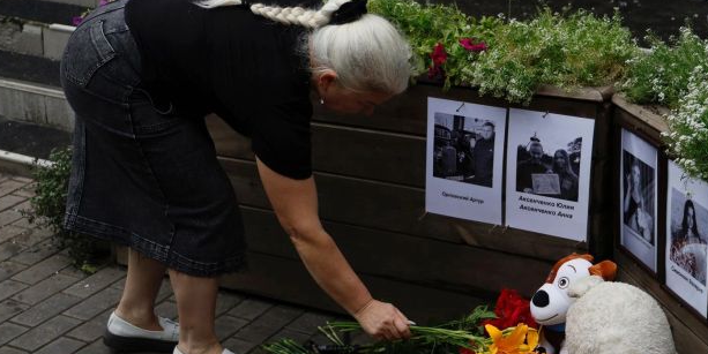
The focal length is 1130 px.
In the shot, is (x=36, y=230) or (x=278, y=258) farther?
(x=36, y=230)

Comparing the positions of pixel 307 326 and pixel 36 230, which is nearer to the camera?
pixel 307 326

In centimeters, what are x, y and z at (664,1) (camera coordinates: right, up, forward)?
(169, 96, 607)

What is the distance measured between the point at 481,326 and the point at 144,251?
1.13 m

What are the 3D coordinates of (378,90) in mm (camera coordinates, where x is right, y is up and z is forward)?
(69, 247, 3226)

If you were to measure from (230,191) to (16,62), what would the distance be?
3340mm

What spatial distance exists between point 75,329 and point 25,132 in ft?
6.94

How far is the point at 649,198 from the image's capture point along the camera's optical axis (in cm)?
330

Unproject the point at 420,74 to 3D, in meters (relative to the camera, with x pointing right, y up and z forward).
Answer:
(0.22, 0.34, 3.73)

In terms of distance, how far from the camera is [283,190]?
329 centimetres

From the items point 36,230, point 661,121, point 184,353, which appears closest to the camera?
point 661,121

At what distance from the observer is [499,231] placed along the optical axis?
12.3 feet

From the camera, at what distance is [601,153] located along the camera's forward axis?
11.4 feet

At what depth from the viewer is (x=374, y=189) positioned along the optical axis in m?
3.99

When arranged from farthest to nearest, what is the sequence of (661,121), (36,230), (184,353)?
(36,230), (184,353), (661,121)

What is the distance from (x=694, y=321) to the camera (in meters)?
3.17

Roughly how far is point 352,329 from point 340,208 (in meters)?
0.45

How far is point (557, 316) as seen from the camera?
3.35 meters

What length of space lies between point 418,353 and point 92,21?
150cm

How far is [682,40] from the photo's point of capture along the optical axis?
3.54 meters

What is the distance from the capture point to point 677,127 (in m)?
3.03

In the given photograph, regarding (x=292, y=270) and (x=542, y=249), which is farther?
(x=292, y=270)

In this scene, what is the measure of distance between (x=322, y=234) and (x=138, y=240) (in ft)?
2.50
